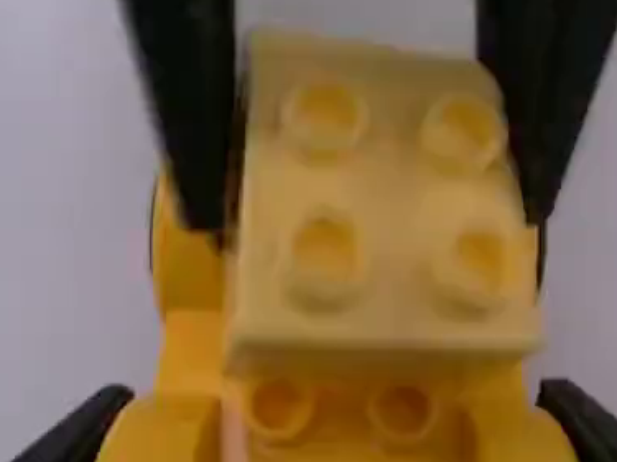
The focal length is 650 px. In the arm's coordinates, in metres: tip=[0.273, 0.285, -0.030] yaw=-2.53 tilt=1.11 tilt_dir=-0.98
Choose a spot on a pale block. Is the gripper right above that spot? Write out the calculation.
Pale block: at (380, 199)
Spot straight below the gripper: (344, 420)
Offset right in the image ≈ 0.004 m
Offset up in the image ≈ 0.016 m
Image right, in the arm's axes = (cos(yaw), sin(yaw)) = (cos(-2.53), sin(-2.53)) = (-0.819, -0.574)
Image up, in the arm's axes = (-sin(yaw), cos(yaw)) = (0.574, -0.819)
Move = offset right * image right + offset up * image up = 0.004 * (-0.819, -0.574) + 0.016 * (0.574, -0.819) = (0.006, -0.015) m
New position = tip + move = (0.273, 0.285) + (0.006, -0.015) = (0.279, 0.270) m
Length of the move = sqrt(0.006^2 + (-0.015)^2) = 0.016 m
Lined up (within 0.02 m)? 0.016 < 0.02, so yes
